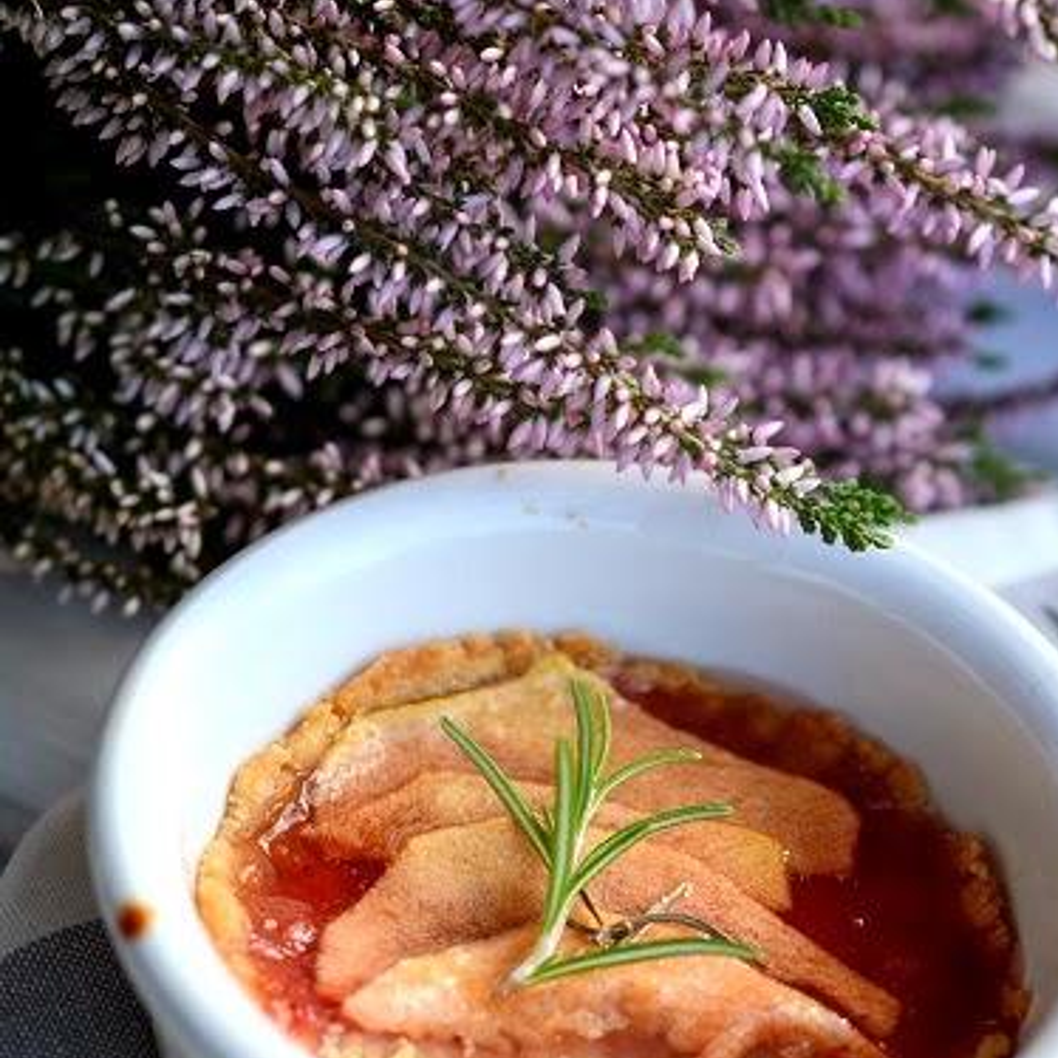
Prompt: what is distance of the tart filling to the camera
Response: Around 33.6cm

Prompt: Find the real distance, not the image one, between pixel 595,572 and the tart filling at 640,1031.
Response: Around 6.1cm

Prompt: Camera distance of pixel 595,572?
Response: Around 37.7cm

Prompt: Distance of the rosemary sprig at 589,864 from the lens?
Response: Around 33.8cm

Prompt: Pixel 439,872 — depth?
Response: Around 34.7cm

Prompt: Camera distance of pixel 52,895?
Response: Around 36.0cm

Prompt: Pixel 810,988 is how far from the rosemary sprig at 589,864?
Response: Around 2.6cm

